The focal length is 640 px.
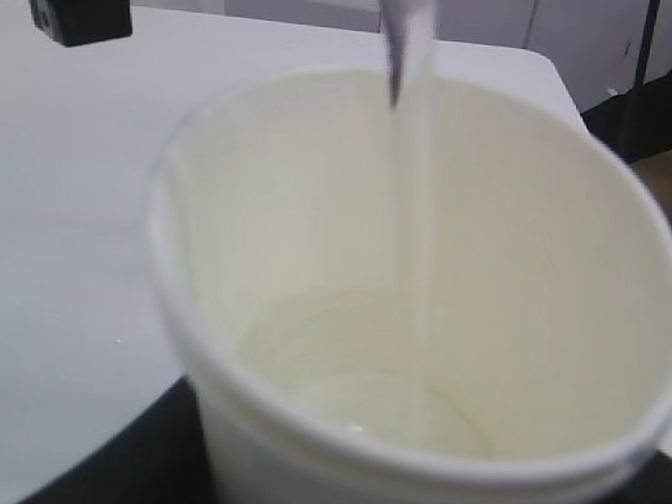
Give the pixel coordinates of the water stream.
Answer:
(410, 185)

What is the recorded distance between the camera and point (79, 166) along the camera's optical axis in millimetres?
366

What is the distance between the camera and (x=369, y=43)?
0.570m

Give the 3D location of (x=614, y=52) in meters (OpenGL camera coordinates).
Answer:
(0.748, 0.537, -1.690)

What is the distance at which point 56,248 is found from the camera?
1.004 ft

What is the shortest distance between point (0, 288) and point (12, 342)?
36 millimetres

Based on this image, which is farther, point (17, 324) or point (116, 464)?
point (17, 324)

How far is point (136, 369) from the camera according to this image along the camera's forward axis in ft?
0.822

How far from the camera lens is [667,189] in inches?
73.12

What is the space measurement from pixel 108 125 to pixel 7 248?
0.429 ft

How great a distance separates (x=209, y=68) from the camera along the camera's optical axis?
0.495 meters

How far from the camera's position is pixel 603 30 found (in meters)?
1.644

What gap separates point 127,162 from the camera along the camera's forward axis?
37.4 cm

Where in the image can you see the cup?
(427, 340)

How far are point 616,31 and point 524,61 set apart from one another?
1296mm

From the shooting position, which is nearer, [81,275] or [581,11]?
[81,275]

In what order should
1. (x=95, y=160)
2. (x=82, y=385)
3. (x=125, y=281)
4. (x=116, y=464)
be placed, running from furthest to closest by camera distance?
(x=95, y=160) > (x=125, y=281) > (x=82, y=385) > (x=116, y=464)

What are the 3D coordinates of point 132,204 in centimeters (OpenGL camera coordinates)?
(-10.6, 2.5, -34.0)

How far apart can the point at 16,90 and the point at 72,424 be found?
29.2 centimetres
